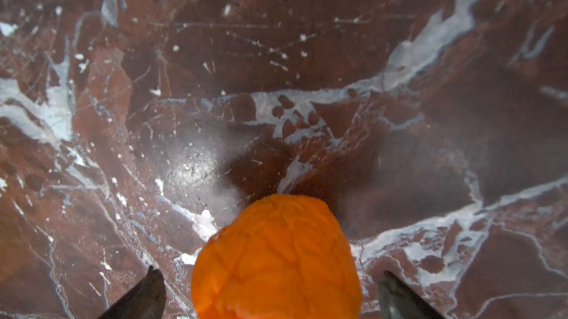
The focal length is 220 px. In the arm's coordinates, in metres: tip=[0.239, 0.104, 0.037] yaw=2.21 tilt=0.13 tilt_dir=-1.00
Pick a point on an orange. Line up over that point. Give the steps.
Orange: pixel (277, 294)
Going straight down, the gripper lands at: (277, 224)
Error right in the image ≈ 0.005 m
Error up in the image ≈ 0.021 m (measured in the arm's xy plane; from this camera angle, the point appears below the landing spot)
Image right, in the arm's axes = (cos(yaw), sin(yaw)) = (cos(2.21), sin(2.21)) = (-0.597, 0.803)
Image up, in the arm's axes = (-sin(yaw), cos(yaw)) = (-0.803, -0.597)
Move = error right × image right + error up × image up = 0.005 × (-0.597, 0.803) + 0.021 × (-0.803, -0.597) = (-0.020, -0.009) m
Target = tip + move = (0.239, 0.104) + (-0.020, -0.009) = (0.219, 0.095) m
Distance to move = √((-0.020)² + (-0.009)²) = 0.022 m
Already lined up (within 0.02 m)? 0.022 ≥ 0.02, so no
